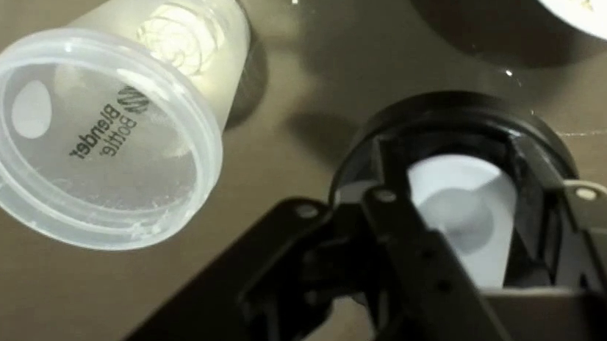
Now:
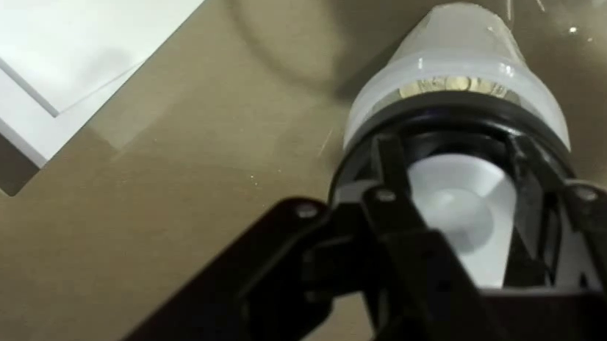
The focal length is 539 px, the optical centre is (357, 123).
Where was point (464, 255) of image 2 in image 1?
moved
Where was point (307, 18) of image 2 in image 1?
out of view
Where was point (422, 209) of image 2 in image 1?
moved
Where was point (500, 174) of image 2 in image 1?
moved
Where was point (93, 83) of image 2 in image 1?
out of view
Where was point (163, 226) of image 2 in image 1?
out of view
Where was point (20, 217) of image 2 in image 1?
out of view
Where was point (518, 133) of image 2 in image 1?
on the gripper
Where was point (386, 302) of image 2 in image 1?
on the gripper
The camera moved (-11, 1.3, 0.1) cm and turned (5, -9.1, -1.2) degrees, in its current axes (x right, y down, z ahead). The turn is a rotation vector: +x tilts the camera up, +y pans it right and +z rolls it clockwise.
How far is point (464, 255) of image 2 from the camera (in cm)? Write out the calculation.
Same point in image 1: it moved, so can't triangulate
Depth by eye: about 17.6 cm
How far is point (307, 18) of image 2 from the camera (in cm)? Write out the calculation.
Same point in image 1: out of view, so can't triangulate
Depth by eye: about 34.1 cm
